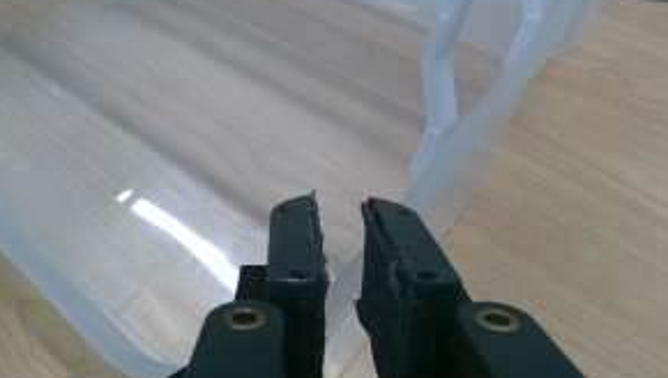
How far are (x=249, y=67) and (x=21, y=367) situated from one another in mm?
196

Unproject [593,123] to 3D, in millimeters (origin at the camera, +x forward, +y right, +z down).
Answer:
(268, 132, -34)

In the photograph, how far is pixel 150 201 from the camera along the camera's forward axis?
245mm

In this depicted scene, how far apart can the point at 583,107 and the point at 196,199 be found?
207 mm

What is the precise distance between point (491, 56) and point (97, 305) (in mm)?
249

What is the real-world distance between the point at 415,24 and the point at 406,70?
4.1 centimetres

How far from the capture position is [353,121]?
273 millimetres

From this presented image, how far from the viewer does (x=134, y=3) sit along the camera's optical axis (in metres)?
0.339

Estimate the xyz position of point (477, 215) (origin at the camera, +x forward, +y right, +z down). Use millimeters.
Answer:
(238, 66, 12)

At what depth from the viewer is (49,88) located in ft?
0.962

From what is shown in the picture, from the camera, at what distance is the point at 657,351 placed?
0.201m

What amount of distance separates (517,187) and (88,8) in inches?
11.84

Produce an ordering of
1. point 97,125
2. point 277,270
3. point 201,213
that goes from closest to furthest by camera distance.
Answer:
point 277,270, point 201,213, point 97,125

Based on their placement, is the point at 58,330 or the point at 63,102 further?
the point at 63,102

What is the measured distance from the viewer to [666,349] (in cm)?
20.2

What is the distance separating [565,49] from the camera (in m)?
0.299

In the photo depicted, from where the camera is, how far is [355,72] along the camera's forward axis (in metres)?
0.293

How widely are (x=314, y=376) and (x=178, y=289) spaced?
15.5 centimetres

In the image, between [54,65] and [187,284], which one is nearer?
[187,284]

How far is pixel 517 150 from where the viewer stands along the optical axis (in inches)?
10.20

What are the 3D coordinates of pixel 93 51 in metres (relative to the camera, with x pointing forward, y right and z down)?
(0.311, -0.154, -0.088)

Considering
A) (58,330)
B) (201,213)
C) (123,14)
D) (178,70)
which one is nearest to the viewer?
(58,330)

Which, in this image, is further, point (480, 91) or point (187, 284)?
point (480, 91)
